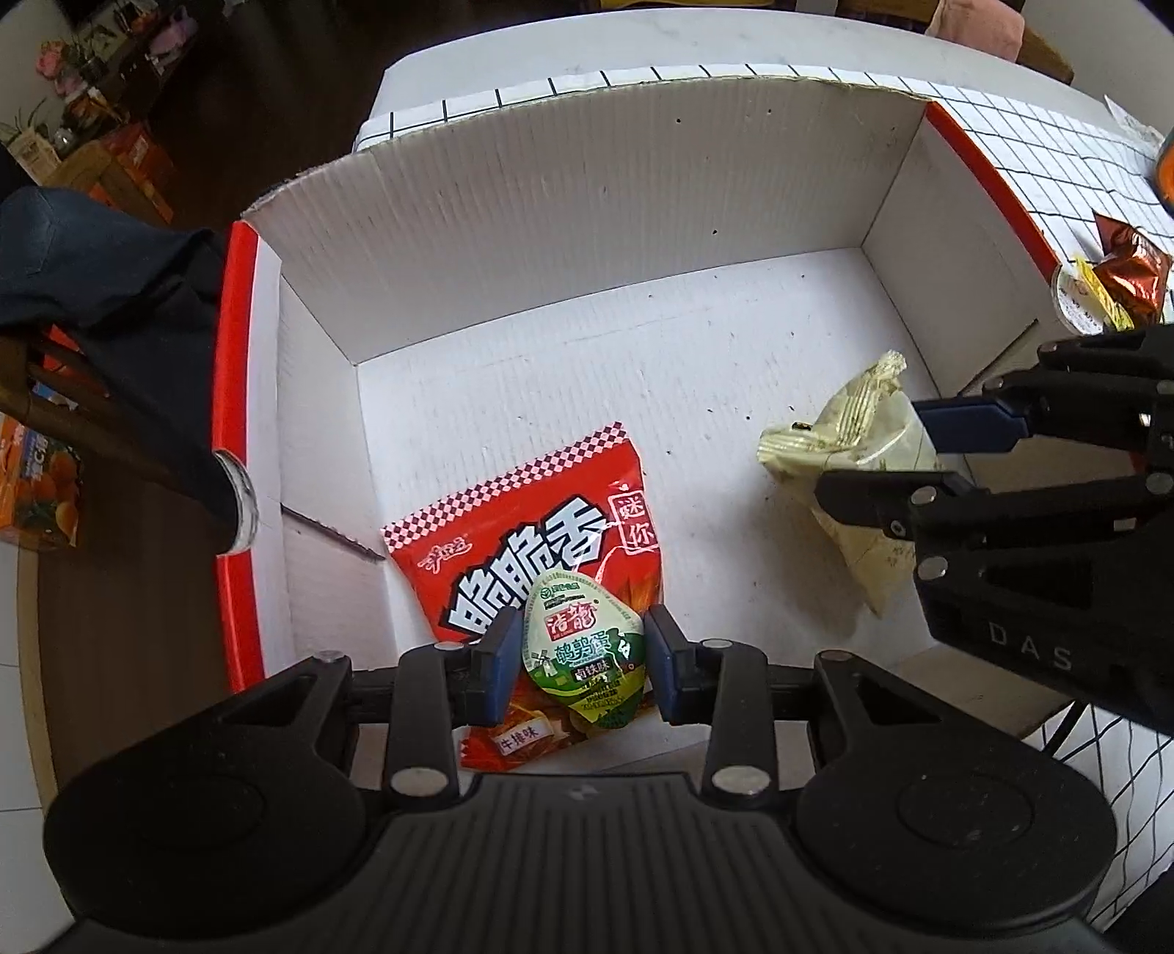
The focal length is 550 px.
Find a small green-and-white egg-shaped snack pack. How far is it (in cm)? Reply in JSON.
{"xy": [585, 665], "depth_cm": 13.9}
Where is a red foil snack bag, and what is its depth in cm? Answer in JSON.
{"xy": [539, 544], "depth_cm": 18.4}
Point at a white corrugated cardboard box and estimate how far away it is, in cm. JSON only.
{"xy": [587, 213], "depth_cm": 19.9}
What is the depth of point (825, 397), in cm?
22.6
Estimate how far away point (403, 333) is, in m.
0.232
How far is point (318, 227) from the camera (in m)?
0.163
